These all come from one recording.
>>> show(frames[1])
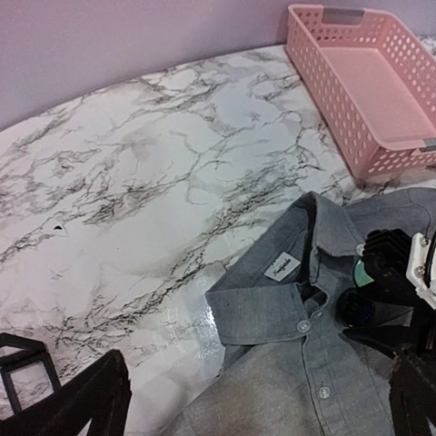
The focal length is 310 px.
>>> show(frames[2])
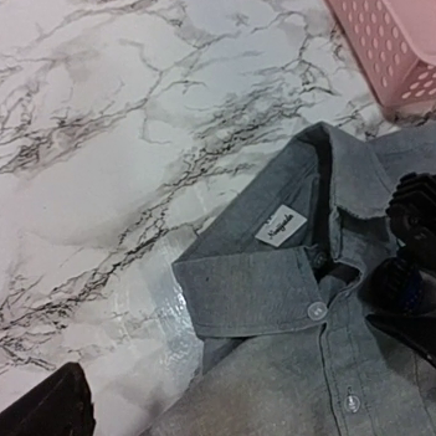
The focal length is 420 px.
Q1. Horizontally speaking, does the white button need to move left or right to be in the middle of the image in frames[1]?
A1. Left.

